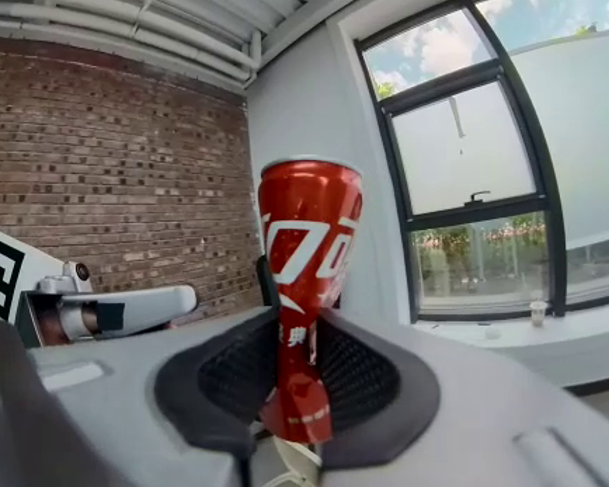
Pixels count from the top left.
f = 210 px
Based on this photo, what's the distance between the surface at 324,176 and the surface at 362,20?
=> ~184.7 cm
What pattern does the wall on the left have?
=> Brick
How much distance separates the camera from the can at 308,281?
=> ~9.6 cm
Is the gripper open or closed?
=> Closed around an object
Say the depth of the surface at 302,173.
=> ~9.5 cm
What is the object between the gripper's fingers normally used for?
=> Holding a drink
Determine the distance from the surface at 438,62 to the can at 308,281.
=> ~170.9 cm
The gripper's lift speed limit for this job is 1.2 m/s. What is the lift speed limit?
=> The lift speed limit is 1.2 m/s.
